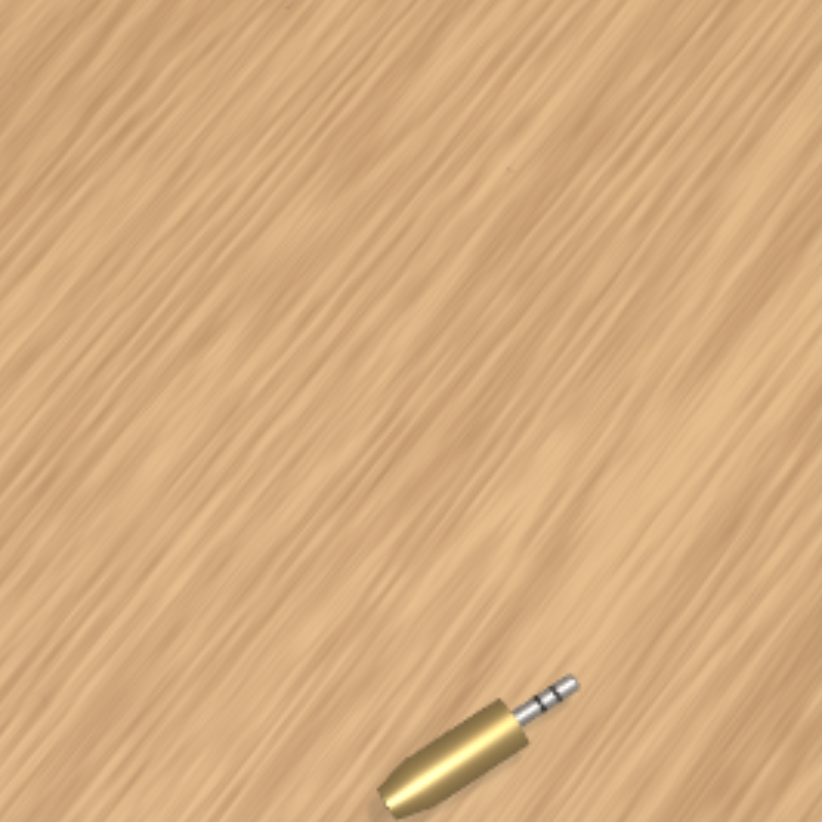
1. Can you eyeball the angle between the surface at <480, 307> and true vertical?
90°.
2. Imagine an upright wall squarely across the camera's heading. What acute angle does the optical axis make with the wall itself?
15°.
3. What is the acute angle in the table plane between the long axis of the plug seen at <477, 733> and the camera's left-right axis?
33°.
